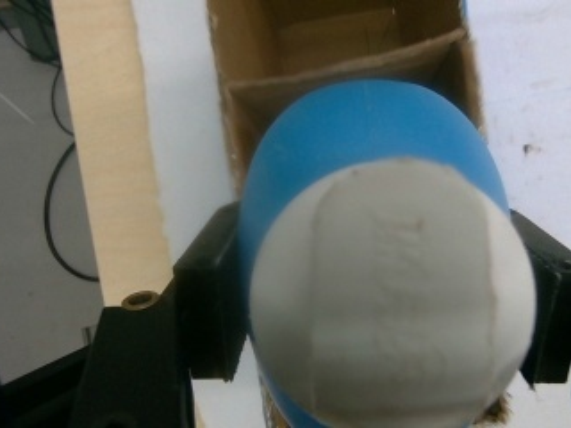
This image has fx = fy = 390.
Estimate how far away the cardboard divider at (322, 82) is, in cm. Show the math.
Physical span ≈ 9.8 cm
Opposite edges: (221, 98), (474, 60)
Span in pixels = √((474 - 221)² + (98 - 60)²) = 256 px
Distance from the camera = focal length · physical span / span in pixels = 390 · 9.8 / 256 = 14.9 cm
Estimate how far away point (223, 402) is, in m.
0.333
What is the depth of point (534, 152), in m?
0.300
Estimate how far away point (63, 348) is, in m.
1.109
